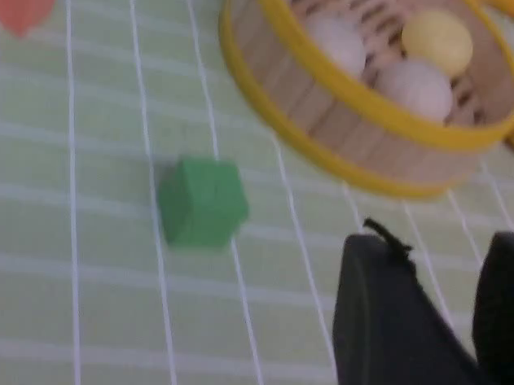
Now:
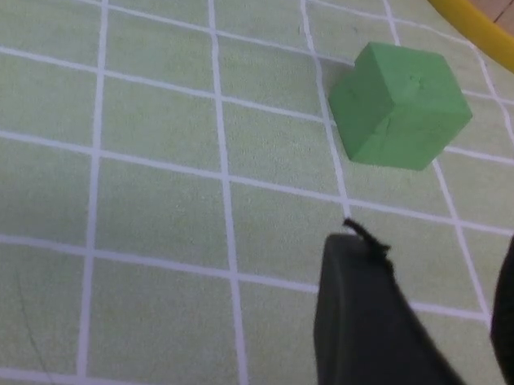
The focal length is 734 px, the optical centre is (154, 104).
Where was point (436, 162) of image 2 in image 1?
[233, 244]
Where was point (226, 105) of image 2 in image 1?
[78, 209]
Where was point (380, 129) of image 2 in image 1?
[188, 225]
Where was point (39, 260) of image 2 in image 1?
out of view
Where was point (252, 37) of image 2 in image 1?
[102, 144]
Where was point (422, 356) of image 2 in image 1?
on the gripper
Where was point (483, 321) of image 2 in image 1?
on the gripper
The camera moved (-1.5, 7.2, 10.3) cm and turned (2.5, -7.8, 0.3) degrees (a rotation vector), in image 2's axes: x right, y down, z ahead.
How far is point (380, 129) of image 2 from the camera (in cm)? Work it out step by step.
Same point in image 1: (188, 225)
Lens distortion: small
With the camera's turn undone = (188, 225) rotated by (-2.5, 7.8, -0.3) degrees = (291, 260)
Disparity in y = 260 - 129 = 131 px
Pixels from centre = 260 - 104 = 156 px
Depth = (focal length * move down - pixels from centre * move ahead) / disparity = (734 * 7.2 - 156 * 10.3) / 131 = (5284.8 - 1606.8) / 131 = 3678 / 131 = 28.1 cm
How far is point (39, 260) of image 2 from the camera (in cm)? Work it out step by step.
Same point in image 1: out of view, so can't triangulate
Depth ≈ 22.1 cm
